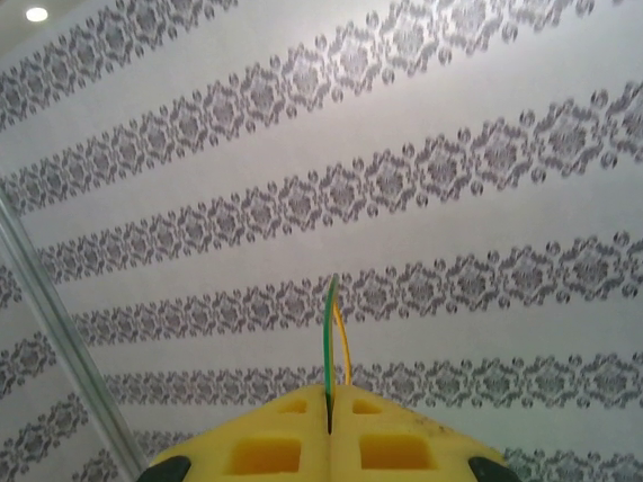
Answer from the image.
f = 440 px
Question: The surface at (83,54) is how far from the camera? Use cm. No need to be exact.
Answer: 60 centimeters.

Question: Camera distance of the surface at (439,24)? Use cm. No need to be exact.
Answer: 42 centimeters.

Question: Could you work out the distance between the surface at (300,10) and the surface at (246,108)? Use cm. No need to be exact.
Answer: 13 centimeters.

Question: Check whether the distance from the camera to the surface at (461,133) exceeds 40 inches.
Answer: Nope.

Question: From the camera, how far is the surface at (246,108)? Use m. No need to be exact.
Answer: 0.53 meters.

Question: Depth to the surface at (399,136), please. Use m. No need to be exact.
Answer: 0.47 meters.

